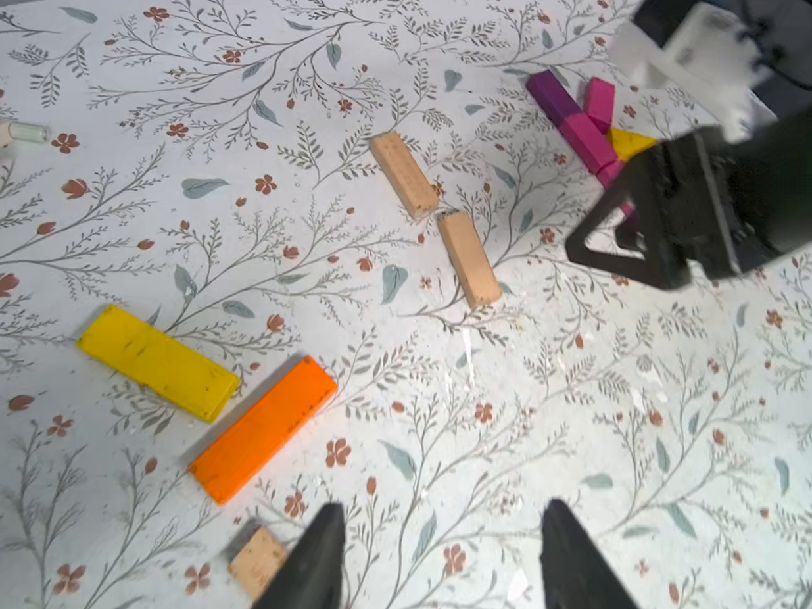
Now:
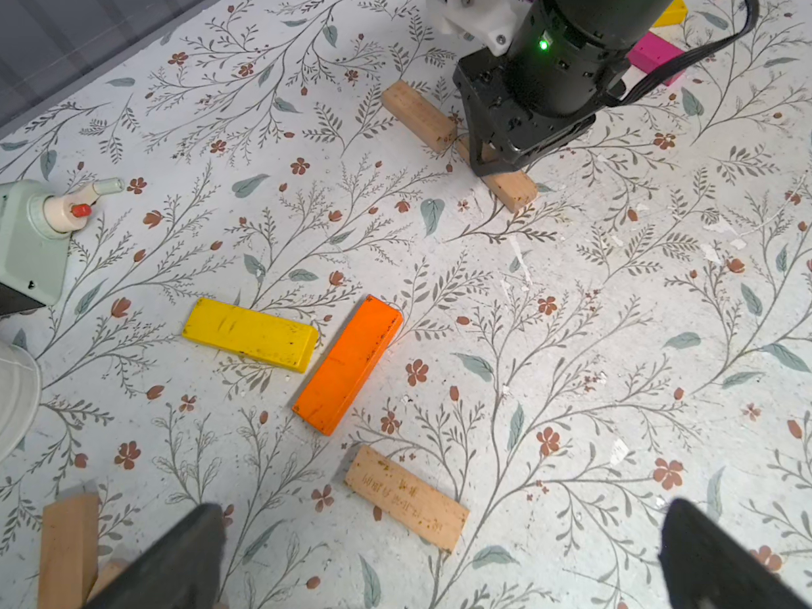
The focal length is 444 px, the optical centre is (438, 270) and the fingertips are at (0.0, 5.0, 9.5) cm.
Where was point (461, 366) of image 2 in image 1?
[385, 457]
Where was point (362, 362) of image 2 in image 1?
[282, 430]
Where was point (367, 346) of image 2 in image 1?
[291, 414]
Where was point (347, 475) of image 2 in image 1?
[234, 560]
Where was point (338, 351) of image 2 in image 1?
[258, 411]
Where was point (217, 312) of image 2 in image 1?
[127, 328]
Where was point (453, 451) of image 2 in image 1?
[356, 551]
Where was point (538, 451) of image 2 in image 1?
[442, 569]
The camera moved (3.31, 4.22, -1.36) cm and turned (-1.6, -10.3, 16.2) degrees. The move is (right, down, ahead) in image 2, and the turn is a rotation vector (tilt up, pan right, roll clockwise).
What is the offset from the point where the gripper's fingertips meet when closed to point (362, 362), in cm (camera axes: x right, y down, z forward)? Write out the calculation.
In image 1: (282, 430)
Lens distortion: small
With the camera's turn undone = (282, 430) rotated by (1.6, 10.3, -16.2) degrees = (413, 435)
Disparity in y = 435 - 362 = 73 px
Pixels from centre = 435 - 270 = 165 px
Depth = (focal length × move down - pixels from centre × move ahead) / disparity = (444 × 4.22 - 165 × (-1.36)) / 73 = (1873.68 - (-224.4)) / 73 = 2098.08 / 73 = 28.7 cm
Right of the camera ≈ -4.9 cm
Down from the camera ≈ 5.5 cm
Offset = (right, down, depth) - fingertips = (-4.9, 5.5, 28.7) - (0.0, 5.0, 9.5) = (-4.9, 0.5, 19.2) cm
Would closing now pinch that exact spot? no
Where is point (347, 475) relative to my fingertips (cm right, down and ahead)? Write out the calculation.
In image 1: (234, 560)
Lens distortion: small
With the camera's turn undone = (234, 560) rotated by (1.6, 10.3, -16.2) degrees = (405, 561)
Disparity in y = 561 - 475 = 86 px
Pixels from centre = 561 - 270 = 291 px
Depth = (focal length × move down - pixels from centre × move ahead) / disparity = (444 × 4.22 - 291 × (-1.36)) / 86 = (1873.68 - (-395.76)) / 86 = 2269.44 / 86 = 26.4 cm
Right of the camera ≈ -5.4 cm
Down from the camera ≈ 11.4 cm
Offset = (right, down, depth) - fingertips = (-5.4, 11.4, 26.4) - (0.0, 5.0, 9.5) = (-5.4, 6.4, 16.9) cm
Would closing now pinch that exact spot? no
